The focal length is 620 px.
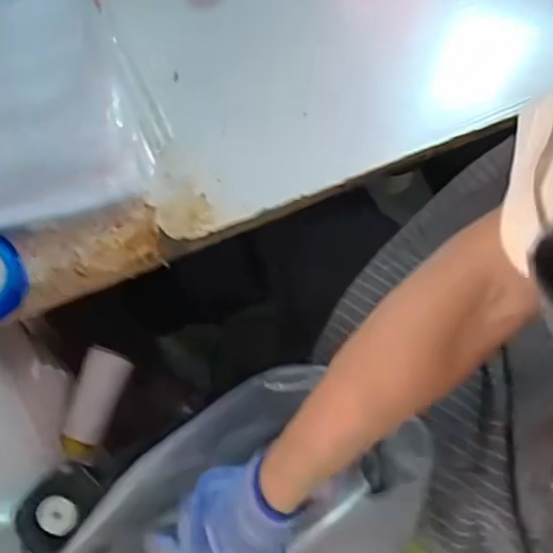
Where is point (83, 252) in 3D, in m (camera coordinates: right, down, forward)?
(-0.153, -0.019, 0.485)

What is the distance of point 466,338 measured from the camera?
34.6 cm

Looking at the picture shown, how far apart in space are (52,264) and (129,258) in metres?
0.060

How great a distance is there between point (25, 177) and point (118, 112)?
8.9 centimetres

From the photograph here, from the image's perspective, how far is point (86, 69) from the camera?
0.476 metres

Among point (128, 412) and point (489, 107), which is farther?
point (489, 107)

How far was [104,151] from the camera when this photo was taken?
48.2cm

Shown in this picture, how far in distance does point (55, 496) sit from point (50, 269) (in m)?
0.184

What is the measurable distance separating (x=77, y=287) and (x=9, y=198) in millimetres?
86

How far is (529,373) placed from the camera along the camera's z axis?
460 mm

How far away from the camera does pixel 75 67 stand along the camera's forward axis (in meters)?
0.474

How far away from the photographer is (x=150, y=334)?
2.860 ft

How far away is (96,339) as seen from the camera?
871mm

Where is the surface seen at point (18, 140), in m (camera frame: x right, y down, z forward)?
(-0.195, -0.103, 0.463)

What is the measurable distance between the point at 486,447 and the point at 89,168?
1.194 feet

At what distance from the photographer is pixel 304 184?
0.840 m

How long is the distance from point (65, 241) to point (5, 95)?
0.381ft

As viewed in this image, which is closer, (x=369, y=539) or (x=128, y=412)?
(x=369, y=539)

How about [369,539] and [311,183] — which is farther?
[311,183]

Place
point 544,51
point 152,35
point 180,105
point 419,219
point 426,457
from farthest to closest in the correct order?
1. point 544,51
2. point 180,105
3. point 152,35
4. point 419,219
5. point 426,457

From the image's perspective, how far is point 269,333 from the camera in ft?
2.585

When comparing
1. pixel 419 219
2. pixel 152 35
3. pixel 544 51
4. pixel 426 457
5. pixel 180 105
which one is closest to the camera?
pixel 426 457

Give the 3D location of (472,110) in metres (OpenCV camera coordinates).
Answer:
(0.264, -0.223, 0.859)
